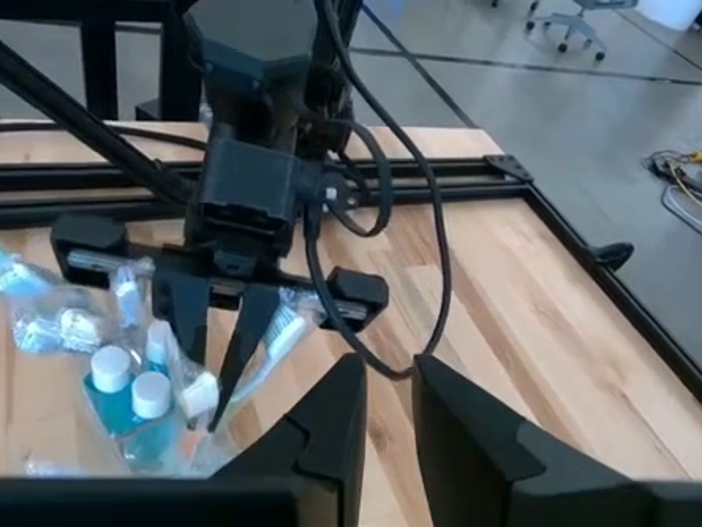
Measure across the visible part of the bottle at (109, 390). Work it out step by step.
Actual size ≈ 2.9 cm
Endpoints: (86, 390), (130, 390)
Size in the image = 130 − 86 = 44 px
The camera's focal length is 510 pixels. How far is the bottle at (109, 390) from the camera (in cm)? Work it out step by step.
Depth = focal length × actual size ÷ size in the image = 510 × 2.9 ÷ 44 = 33.6 cm
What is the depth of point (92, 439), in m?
0.375
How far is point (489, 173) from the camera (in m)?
0.777
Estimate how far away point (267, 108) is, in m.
0.266
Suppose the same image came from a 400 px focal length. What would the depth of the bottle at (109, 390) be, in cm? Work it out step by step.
Depth = focal length × actual size ÷ size in the image = 400 × 2.9 ÷ 44 = 26.4 cm
